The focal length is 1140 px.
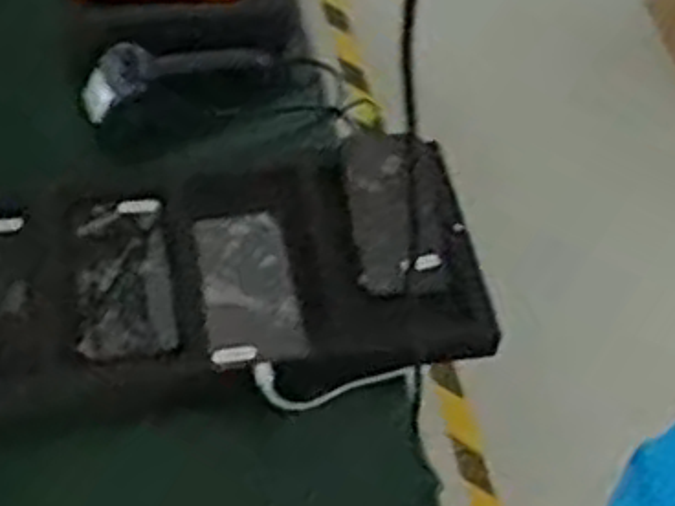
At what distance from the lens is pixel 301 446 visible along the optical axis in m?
0.876

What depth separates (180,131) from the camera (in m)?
1.079

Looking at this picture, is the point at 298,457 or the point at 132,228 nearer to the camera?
the point at 298,457

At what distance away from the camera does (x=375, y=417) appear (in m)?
0.891

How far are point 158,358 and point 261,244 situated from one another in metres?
0.138

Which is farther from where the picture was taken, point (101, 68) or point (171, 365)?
point (101, 68)

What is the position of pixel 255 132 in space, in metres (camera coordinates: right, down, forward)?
(-0.078, -0.114, 1.080)

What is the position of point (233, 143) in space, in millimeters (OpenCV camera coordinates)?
(-98, -103, 1075)

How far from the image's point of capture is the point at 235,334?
904 millimetres

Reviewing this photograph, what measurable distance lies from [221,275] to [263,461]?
16.4 centimetres

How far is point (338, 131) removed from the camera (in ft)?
3.542

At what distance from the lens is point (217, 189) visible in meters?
1.002

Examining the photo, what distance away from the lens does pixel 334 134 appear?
1.074 metres

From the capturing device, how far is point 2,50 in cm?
104.7

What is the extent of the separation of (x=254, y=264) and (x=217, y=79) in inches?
9.07

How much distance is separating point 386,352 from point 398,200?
0.145 metres

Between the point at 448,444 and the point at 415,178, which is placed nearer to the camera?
the point at 415,178

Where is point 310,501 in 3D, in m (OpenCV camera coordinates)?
(-0.020, 0.189, 0.870)

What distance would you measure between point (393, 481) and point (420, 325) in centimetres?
13.4

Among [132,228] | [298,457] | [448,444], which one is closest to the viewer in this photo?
[298,457]

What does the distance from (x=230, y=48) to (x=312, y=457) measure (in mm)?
430

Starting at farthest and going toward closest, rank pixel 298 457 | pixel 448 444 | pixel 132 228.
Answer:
pixel 448 444
pixel 132 228
pixel 298 457

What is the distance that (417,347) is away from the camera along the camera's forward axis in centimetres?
93.6
